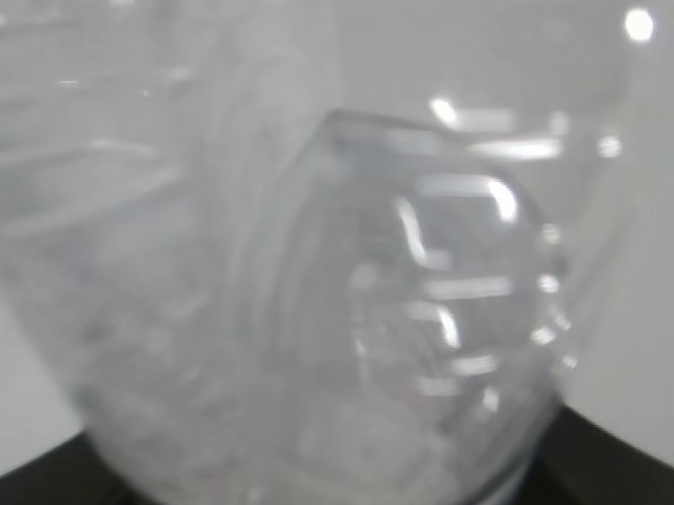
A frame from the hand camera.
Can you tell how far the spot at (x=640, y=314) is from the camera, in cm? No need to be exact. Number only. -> 28
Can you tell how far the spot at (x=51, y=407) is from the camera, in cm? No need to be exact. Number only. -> 38
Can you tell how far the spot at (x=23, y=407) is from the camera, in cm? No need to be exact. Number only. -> 35
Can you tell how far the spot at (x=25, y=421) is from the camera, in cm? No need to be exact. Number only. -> 36
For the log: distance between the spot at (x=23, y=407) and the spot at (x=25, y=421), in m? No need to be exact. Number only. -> 0.01
